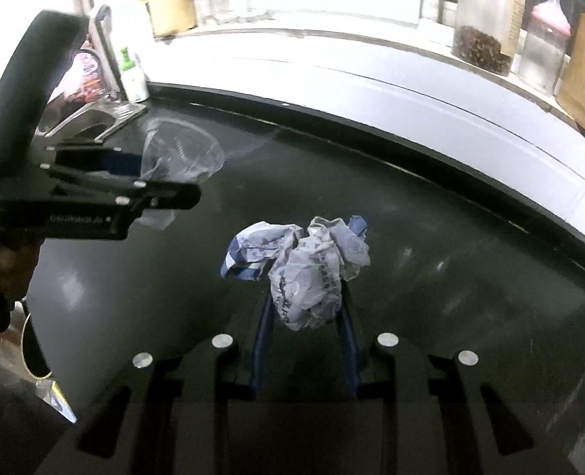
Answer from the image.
Operator: How much distance separates the camera from pixel [339, 119]? A rough figure will do. Reply in plain English.
Robot: 36 cm.
Operator: Report the point-to-point distance between the wrinkled white-and-blue paper wad near [304, 271] and pixel [120, 356]. A rough figure will do. Reply in plain English.
Robot: My estimate is 23 cm.
Operator: Which is farther away in this picture, pixel [131, 264] or the wrinkled white-and-blue paper wad near [304, 271]? Reply in plain English.
Robot: Probably pixel [131, 264].
Operator: Please tell me whether pixel [451, 278] or pixel [483, 214] is farther from the camera. Reply in plain English.
Robot: Probably pixel [483, 214].
Operator: distance camera pixel [380, 320]
A rough figure will do. Reply in plain English.
Robot: Its depth is about 22 cm.
Operator: Is distance camera to pixel [176, 342] smaller than 30 cm? (yes/no)
Robot: yes
Operator: What's the 3D distance pixel [176, 342] to pixel [483, 214]? A rough figure will do. Reply in plain English.
Robot: The distance is about 39 cm.
Operator: Camera-to-pixel [120, 356] range? A rough figure will do. Reply in plain English.
Robot: It's roughly 21 cm from the lens.
